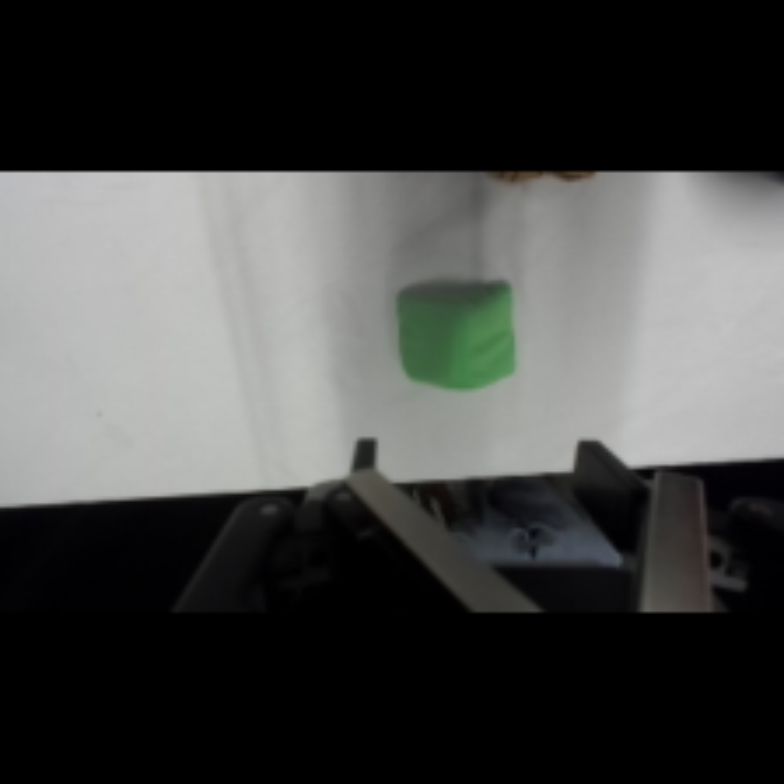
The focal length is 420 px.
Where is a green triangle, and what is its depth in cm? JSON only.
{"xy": [456, 334], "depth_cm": 33.8}
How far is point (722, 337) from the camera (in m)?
0.385
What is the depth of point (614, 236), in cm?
35.3
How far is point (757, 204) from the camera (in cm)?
34.4
